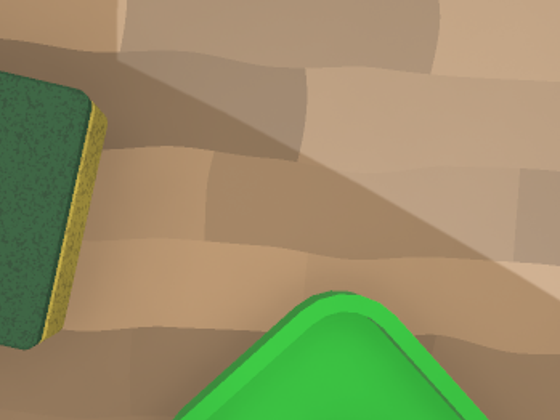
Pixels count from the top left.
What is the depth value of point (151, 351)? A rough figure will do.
16 centimetres

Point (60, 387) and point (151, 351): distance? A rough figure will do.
3 centimetres

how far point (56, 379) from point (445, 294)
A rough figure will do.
13 centimetres

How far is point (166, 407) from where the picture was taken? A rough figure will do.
16 centimetres

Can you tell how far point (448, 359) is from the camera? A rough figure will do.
17 centimetres

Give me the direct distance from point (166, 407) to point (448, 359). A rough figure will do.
10 centimetres

